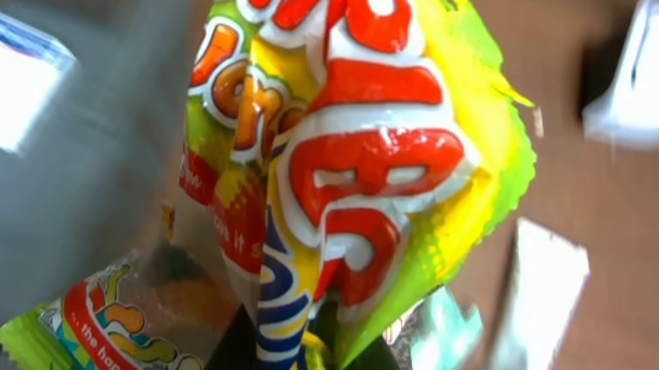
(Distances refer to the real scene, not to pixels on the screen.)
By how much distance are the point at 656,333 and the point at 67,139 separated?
630 mm

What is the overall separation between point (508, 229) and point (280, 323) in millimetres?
469

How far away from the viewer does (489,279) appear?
48.3 centimetres

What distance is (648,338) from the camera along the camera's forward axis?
0.500m

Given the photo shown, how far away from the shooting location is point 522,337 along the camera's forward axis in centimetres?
47.0

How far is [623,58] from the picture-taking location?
46.4cm

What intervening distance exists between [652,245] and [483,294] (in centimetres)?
20.4

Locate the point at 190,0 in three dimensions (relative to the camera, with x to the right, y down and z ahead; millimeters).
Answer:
(-152, -202, 472)

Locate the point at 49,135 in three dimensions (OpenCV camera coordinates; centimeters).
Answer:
(-26.7, -4.7, 40.6)

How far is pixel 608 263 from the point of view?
507 millimetres

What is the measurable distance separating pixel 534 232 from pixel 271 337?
0.481m

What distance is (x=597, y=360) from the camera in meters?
0.487

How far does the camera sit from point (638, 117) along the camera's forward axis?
480 millimetres

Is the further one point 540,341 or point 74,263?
point 540,341

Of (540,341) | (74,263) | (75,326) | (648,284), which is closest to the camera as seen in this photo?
(75,326)

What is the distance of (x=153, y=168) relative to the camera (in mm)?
418

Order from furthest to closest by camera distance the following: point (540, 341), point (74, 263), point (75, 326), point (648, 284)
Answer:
point (648, 284) > point (540, 341) > point (74, 263) > point (75, 326)

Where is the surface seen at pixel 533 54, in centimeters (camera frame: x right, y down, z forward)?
(23.7, -15.3, 53.6)

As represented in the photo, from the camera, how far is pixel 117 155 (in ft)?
1.360

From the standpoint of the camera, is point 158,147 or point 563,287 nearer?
point 158,147

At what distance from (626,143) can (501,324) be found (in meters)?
0.257

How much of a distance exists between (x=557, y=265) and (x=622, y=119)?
6.58 inches

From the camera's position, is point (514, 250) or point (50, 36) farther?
point (514, 250)
